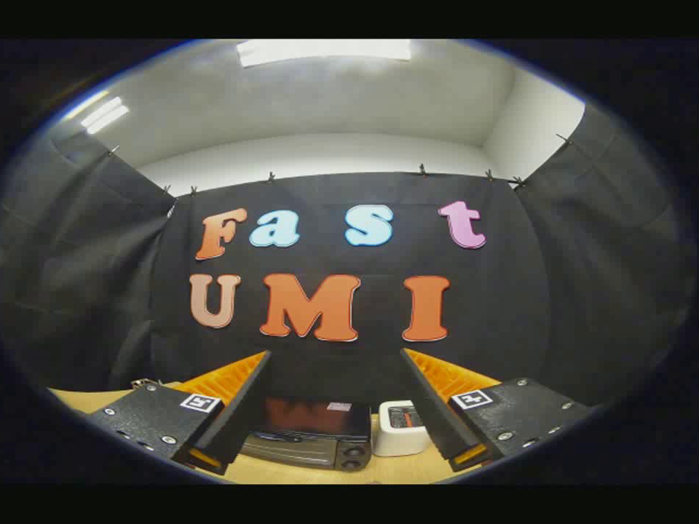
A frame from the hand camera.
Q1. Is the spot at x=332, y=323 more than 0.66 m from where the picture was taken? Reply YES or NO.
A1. YES

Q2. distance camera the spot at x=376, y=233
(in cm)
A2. 97.3 cm

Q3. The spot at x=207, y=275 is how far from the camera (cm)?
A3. 99.5 cm

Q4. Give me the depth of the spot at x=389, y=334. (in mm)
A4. 836 mm

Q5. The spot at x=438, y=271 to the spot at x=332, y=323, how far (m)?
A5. 0.474 m

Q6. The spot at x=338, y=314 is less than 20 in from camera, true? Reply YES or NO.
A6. NO

